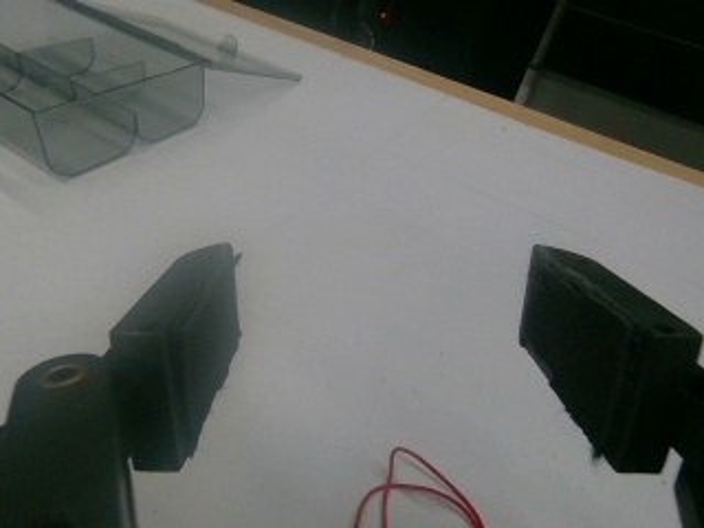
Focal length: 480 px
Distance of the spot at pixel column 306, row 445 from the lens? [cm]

18.2 cm

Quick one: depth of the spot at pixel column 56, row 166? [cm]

26.4 cm

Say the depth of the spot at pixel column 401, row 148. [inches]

14.6 in

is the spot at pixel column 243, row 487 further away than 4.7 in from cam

Yep

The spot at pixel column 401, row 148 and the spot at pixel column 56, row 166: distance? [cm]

23.4 cm

